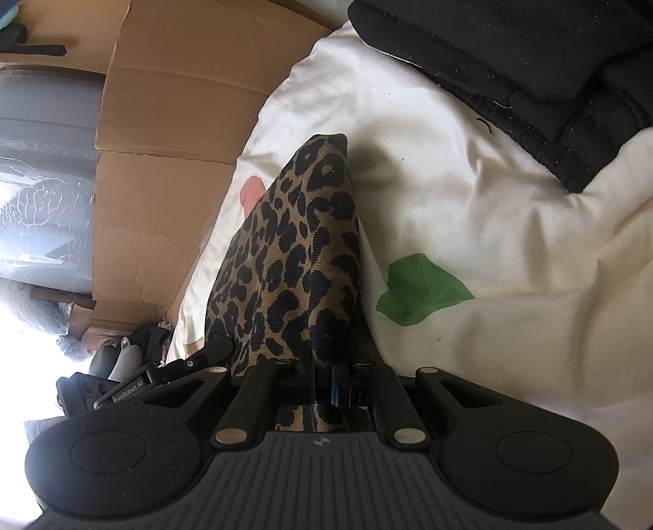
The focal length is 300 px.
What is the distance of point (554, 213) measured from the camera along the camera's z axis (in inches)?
3.43

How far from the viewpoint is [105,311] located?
67.1 cm

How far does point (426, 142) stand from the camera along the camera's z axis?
0.141m

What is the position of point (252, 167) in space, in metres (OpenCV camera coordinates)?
(-0.077, -0.117, 0.310)

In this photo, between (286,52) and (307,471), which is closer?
(307,471)

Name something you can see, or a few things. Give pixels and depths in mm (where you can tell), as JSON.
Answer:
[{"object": "garment", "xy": [294, 253]}, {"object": "sheet", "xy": [490, 245], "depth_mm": 108}]

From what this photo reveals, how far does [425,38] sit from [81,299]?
0.896 meters

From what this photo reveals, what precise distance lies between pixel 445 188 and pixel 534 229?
0.050 metres

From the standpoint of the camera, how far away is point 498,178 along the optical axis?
0.358 ft

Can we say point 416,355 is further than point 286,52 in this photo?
No

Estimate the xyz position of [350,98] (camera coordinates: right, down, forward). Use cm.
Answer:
(1.9, -12.9, 19.4)

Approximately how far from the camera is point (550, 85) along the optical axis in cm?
7.0

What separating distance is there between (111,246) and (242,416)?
1.938 feet

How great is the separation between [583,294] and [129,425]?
5.30 inches

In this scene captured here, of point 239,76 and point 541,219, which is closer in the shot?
point 541,219

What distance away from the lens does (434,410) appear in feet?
0.230

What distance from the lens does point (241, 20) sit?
0.209 meters

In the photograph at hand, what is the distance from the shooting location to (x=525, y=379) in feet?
0.275
